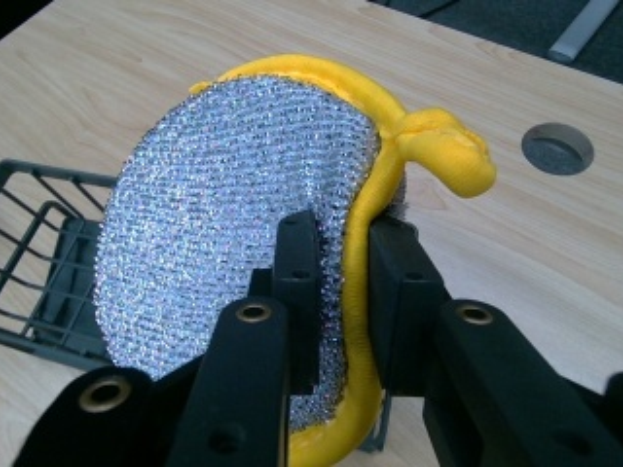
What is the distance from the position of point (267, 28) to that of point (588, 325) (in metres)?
0.37

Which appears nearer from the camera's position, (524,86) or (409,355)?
(409,355)

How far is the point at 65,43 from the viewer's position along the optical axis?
442 mm

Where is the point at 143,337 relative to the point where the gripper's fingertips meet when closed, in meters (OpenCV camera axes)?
(-0.055, 0.023, 0.006)

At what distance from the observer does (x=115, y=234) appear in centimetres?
12.6

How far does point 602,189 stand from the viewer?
0.979ft

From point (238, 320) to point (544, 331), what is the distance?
24.7 centimetres

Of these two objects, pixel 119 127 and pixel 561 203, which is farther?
pixel 119 127

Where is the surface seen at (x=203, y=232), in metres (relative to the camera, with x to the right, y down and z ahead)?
(-0.029, 0.000, 0.112)

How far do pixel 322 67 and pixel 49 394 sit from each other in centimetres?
28.0

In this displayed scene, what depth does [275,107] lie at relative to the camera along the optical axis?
103 millimetres

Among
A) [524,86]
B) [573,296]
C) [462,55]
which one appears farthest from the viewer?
[462,55]

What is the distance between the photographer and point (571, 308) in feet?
0.86

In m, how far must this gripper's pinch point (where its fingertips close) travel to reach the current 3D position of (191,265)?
0.04

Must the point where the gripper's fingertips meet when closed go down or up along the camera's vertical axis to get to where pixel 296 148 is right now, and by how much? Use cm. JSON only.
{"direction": "up", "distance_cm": 2.6}

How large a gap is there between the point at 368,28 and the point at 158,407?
1.351 feet

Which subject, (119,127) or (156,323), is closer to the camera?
(156,323)

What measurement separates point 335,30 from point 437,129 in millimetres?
356

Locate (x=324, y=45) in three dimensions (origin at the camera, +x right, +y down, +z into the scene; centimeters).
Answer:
(1.2, -17.6, 39.6)

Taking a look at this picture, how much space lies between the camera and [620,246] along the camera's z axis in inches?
10.95

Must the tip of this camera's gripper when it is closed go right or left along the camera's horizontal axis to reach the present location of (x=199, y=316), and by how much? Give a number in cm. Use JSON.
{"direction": "left", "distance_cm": 3.7}

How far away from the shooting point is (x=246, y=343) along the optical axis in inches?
2.50

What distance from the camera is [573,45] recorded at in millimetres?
1182

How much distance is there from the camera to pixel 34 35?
1.495ft

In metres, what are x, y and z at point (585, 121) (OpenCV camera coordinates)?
(0.211, -0.086, 0.327)

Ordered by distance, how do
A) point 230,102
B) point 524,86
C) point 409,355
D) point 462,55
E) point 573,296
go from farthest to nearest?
point 462,55 > point 524,86 > point 573,296 > point 230,102 > point 409,355

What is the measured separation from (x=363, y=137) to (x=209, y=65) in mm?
353
